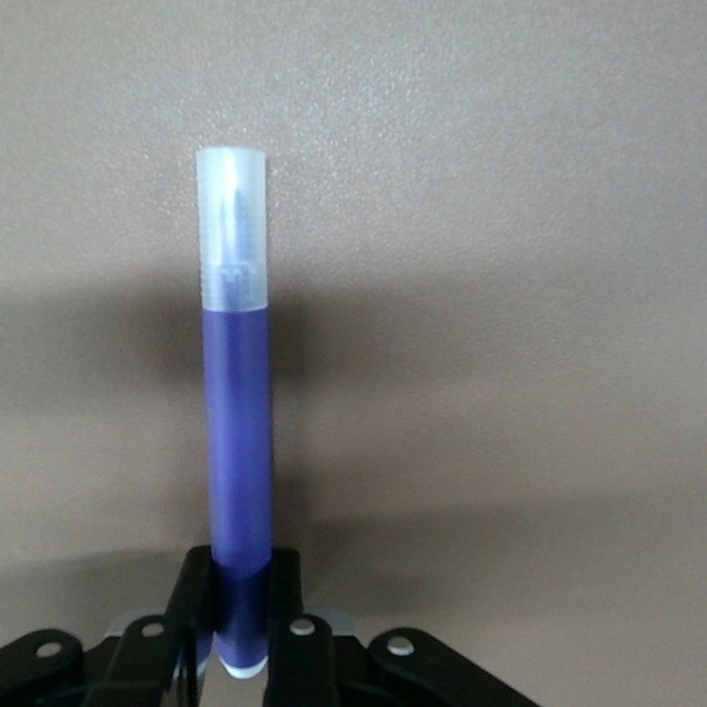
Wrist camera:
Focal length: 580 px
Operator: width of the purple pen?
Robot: I'd estimate 1.4 cm.
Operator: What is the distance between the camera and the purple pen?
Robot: It's about 12.3 cm away.
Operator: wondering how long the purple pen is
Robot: Maybe 12.8 cm.
